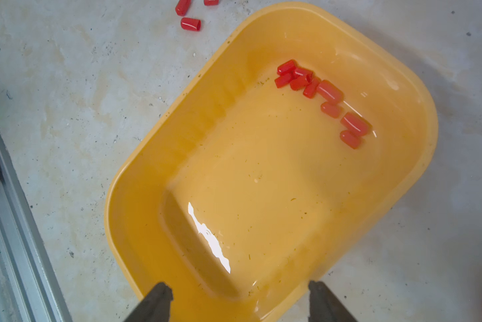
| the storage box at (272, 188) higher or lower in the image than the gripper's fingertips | higher |
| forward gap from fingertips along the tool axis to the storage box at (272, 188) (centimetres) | 12 |
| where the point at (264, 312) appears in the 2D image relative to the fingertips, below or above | below |
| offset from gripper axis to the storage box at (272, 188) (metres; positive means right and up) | [0.03, -0.04] |
